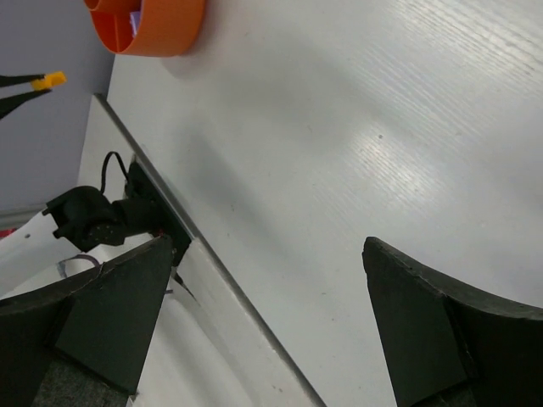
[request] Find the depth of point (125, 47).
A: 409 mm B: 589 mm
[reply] A
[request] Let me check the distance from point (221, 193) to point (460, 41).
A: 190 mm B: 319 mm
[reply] B
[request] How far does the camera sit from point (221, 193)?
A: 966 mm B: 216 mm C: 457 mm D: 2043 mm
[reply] C
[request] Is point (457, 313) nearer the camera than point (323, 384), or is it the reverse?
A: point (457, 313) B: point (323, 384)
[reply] A
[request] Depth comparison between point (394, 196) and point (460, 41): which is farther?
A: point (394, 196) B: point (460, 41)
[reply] A
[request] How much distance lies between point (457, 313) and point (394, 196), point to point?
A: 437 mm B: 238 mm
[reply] B
